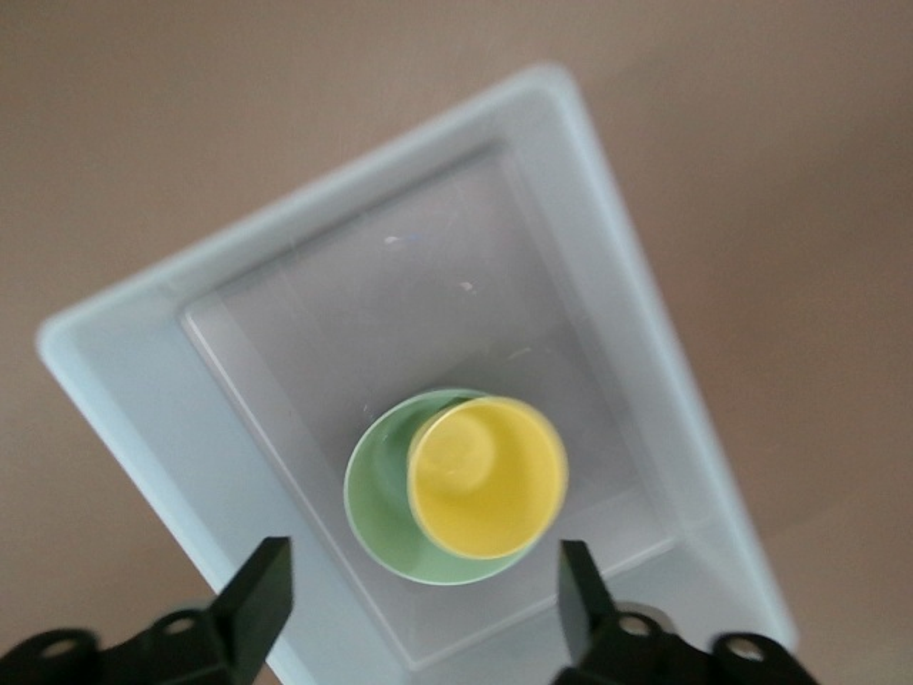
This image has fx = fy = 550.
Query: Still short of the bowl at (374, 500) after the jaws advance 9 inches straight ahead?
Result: No.
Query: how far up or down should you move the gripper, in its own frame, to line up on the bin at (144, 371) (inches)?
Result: 1.6 inches up.
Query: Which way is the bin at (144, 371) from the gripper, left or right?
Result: Left.
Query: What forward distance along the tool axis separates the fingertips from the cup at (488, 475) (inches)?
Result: Approximately 6.4 inches.
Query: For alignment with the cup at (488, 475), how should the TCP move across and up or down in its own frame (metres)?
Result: 0.026 metres to the right, then 0.028 metres down.
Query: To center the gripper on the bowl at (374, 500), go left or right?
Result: Left.
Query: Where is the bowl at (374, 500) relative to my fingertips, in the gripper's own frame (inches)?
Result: 1.7 inches to the left, then 1.8 inches down, then 6.7 inches forward.
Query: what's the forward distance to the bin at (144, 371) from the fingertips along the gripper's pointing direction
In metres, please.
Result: Approximately 0.110 metres.
